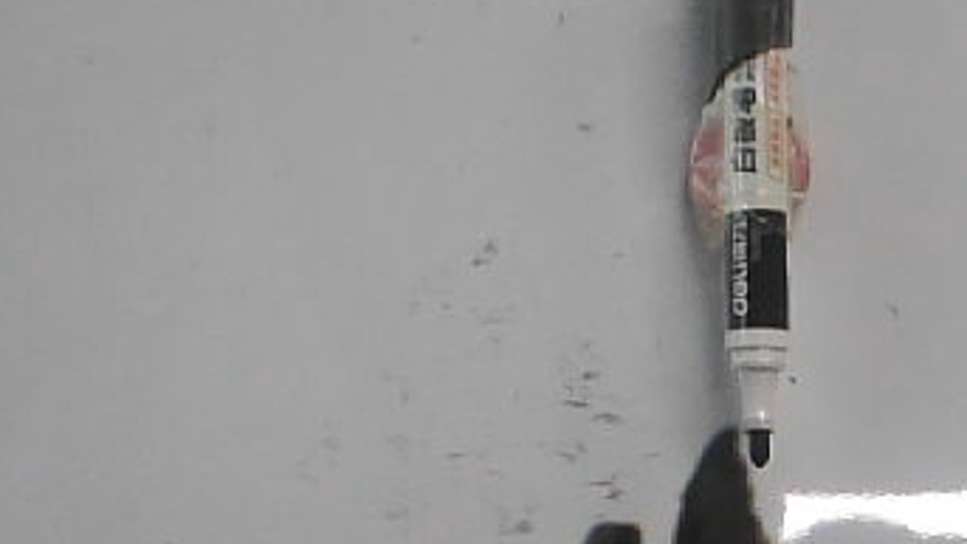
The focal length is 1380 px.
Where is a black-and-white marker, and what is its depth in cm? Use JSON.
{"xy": [756, 173], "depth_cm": 31.8}
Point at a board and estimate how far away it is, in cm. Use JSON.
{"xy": [142, 114], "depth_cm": 34.8}
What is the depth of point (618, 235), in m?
0.341
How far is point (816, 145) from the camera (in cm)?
34.7
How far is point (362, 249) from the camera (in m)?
0.340
